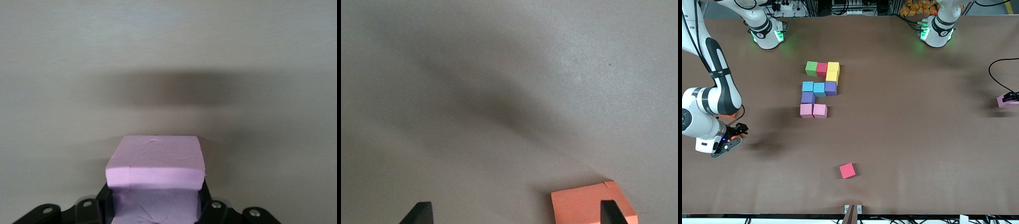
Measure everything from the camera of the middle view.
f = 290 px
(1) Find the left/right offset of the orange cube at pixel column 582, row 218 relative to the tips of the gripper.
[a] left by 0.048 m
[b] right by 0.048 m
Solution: [b] right by 0.048 m
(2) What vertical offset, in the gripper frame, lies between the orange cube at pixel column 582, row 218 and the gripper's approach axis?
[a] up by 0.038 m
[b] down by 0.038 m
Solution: [b] down by 0.038 m
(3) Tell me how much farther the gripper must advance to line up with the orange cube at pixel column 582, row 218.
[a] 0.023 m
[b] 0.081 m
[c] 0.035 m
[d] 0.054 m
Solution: [d] 0.054 m
